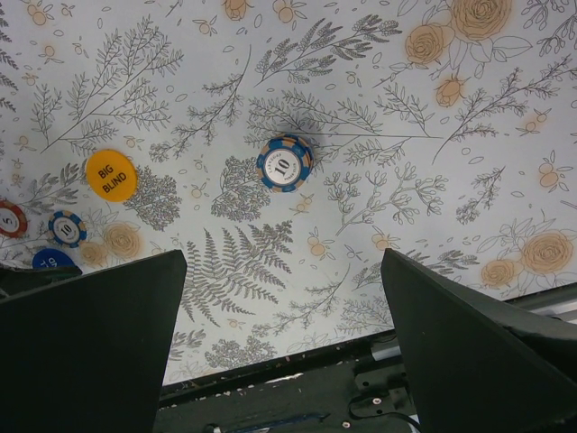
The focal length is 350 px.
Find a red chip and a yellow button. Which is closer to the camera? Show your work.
Red chip: pixel (13, 218), depth ≈ 35.7 cm
Yellow button: pixel (111, 175), depth ≈ 32.3 cm
Comparison: 32.3 < 35.7
Closer to the camera: yellow button
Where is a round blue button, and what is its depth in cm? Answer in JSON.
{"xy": [50, 257], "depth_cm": 36.9}
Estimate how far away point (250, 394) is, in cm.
40.0
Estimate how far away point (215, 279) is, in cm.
35.2
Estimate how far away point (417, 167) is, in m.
0.287
